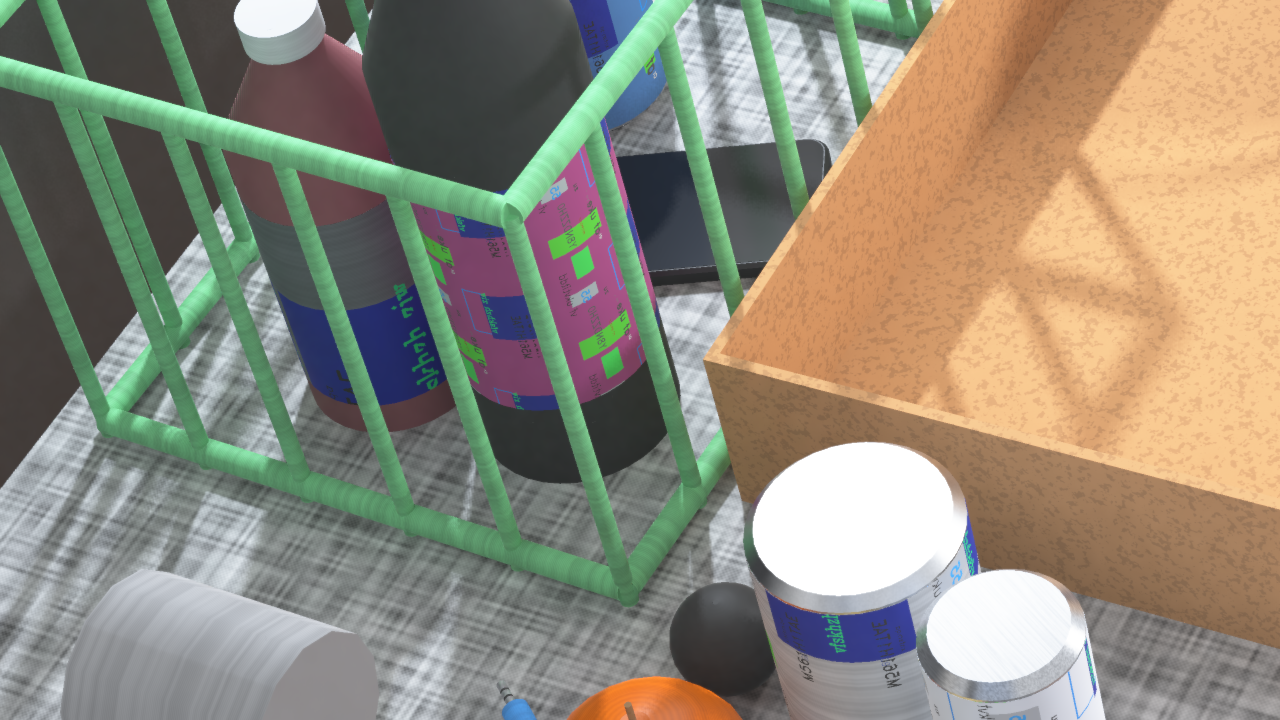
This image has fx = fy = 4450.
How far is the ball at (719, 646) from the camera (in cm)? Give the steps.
Real size ≈ 3.9 cm
Edges: (703, 587), (733, 695)
Size in the image = √((733 − 703)² + (695 − 587)²) = 112 px
Depth = focal length × real size ÷ size in the image = 4450 × 3.9 ÷ 112 = 155.0 cm
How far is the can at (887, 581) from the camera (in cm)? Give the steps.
Real size ≈ 7.3 cm
Edges: (760, 610), (978, 562)
Size in the image = √((978 − 760)² + (610 − 562)²) = 223 px
Depth = focal length × real size ÷ size in the image = 4450 × 7.3 ÷ 223 = 145.7 cm
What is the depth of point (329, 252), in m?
1.606
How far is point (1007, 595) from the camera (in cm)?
137.9
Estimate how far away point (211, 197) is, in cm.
192.7
